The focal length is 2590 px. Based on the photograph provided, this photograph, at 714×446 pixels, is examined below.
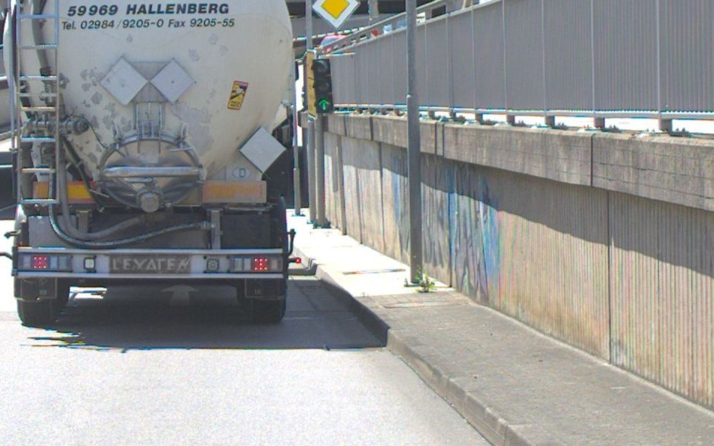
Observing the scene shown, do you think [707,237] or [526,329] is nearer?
[707,237]

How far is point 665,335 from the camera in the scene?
15.7 meters

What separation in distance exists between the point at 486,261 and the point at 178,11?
559cm

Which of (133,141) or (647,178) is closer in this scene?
(647,178)

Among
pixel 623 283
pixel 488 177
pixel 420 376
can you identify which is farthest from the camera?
pixel 488 177

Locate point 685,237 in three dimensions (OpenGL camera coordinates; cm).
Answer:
(188, -8, -1497)

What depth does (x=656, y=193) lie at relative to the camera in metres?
15.1

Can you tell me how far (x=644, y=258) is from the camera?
645 inches

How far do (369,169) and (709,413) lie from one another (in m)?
31.5

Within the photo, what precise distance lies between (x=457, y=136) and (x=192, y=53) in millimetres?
6473

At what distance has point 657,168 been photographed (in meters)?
15.2

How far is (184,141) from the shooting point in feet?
70.4

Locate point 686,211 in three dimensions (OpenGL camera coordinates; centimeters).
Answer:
(188, 7, -1491)

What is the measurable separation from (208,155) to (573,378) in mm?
6103

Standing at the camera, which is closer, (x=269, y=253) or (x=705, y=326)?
(x=705, y=326)

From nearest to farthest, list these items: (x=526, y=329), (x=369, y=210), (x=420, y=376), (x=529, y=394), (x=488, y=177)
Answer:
(x=529, y=394), (x=420, y=376), (x=526, y=329), (x=488, y=177), (x=369, y=210)

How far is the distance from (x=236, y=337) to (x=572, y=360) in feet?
17.9

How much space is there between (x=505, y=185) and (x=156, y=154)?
13.0 feet

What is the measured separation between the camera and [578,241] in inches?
753

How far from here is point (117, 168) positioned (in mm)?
21837

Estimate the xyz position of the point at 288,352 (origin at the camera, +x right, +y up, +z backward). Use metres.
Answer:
(-0.54, -1.02, -20.65)

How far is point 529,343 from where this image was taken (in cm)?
1936

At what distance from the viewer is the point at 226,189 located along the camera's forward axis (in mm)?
22024
